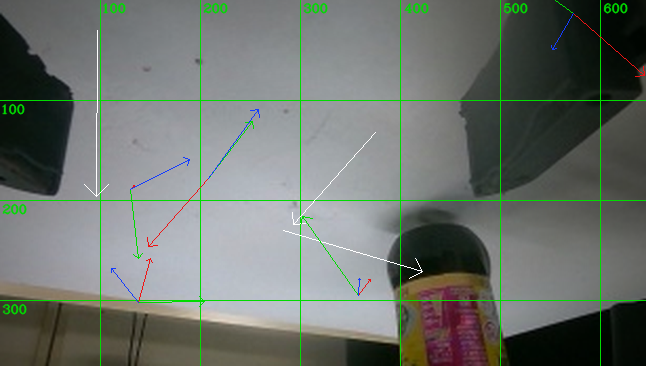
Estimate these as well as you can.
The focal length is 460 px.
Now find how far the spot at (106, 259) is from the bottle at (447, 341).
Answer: 0.253 meters
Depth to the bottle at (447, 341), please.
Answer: 0.254 meters
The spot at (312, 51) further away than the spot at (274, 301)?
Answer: no
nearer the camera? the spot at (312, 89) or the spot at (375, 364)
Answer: the spot at (312, 89)
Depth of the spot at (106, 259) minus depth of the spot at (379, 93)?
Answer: 0.133 meters
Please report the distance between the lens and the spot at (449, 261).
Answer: 0.277 meters
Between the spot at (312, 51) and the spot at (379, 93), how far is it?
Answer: 0.040 meters
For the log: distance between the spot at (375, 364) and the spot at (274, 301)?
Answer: 1.154 meters
